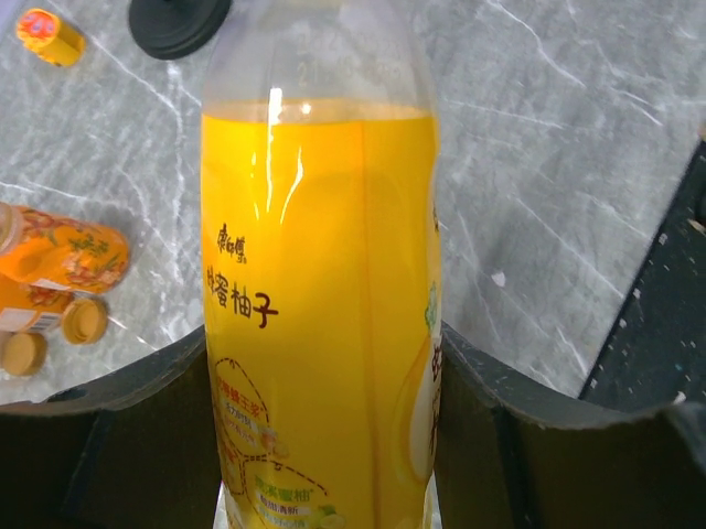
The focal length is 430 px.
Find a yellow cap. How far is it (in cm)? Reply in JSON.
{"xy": [25, 349], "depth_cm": 38.5}
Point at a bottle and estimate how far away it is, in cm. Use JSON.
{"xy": [55, 252], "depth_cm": 32.4}
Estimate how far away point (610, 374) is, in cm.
26.0
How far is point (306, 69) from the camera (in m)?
0.070
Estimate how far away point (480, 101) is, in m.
0.321
